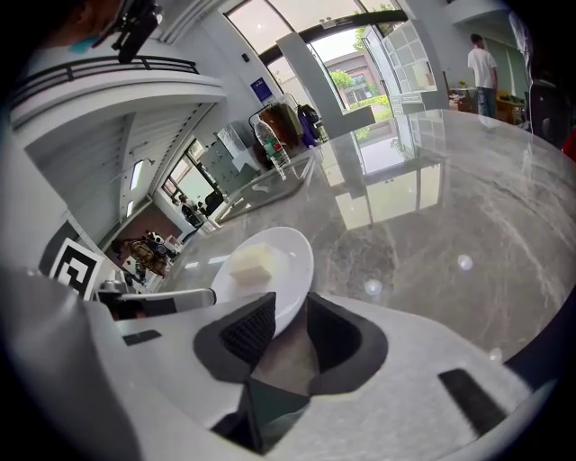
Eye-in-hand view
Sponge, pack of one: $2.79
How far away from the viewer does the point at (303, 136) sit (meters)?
About 2.411 m
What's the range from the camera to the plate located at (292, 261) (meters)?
About 0.149 m
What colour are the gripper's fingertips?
The gripper's fingertips are black.
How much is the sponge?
$2.79
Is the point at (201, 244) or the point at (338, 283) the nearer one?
The point at (338, 283)
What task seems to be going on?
Handling a pale block on a plate
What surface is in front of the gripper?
It is a shiny grey tabletop with a marbled pattern.
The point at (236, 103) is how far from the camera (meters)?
About 2.264 m
